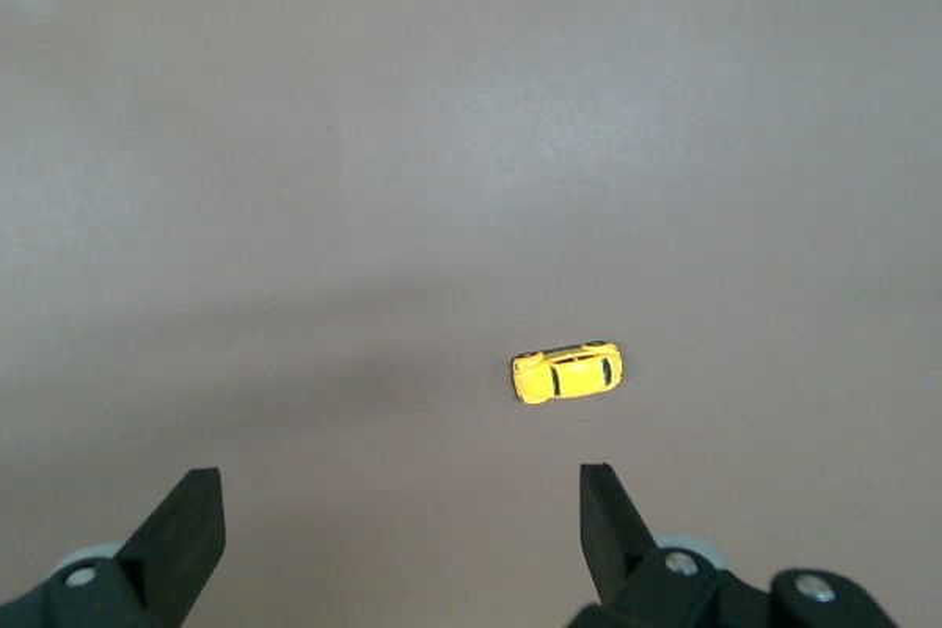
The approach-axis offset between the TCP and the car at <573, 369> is 39.8 centimetres.
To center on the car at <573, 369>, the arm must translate right.
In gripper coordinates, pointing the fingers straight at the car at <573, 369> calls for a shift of 13.7 centimetres right and 9.6 centimetres down.
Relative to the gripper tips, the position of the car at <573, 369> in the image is higher.
